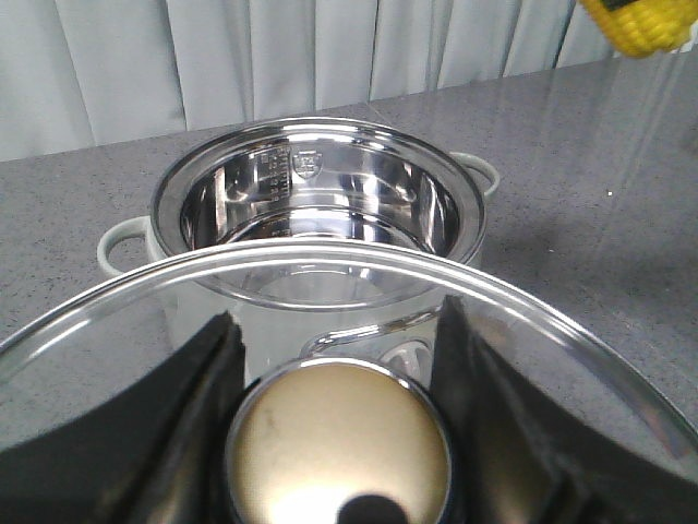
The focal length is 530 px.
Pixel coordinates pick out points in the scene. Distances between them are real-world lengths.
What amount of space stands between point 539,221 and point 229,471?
1.851 ft

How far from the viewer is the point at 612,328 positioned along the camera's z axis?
0.476m

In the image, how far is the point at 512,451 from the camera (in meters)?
0.081

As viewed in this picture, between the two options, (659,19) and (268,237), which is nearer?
(659,19)

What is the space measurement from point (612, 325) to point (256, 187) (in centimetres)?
33.7

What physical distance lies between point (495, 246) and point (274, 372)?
1.599 ft

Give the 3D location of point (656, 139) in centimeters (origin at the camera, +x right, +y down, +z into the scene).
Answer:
(43.9, -14.1, 77.3)

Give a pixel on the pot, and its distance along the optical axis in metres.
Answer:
(328, 176), 0.485 metres

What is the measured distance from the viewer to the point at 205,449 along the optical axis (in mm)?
92

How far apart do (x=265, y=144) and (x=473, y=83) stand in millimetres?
572

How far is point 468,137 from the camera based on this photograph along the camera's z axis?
0.759 metres

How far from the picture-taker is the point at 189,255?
0.676ft

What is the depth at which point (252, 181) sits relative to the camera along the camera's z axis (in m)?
0.460

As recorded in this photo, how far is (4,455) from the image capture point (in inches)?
2.61

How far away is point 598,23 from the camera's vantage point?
0.956 ft

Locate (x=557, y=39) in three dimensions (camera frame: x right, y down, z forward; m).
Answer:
(0.366, -0.348, 0.949)

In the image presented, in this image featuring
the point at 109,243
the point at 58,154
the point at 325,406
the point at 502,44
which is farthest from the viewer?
the point at 502,44

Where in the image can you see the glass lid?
(110, 329)

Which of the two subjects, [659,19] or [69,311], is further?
[659,19]
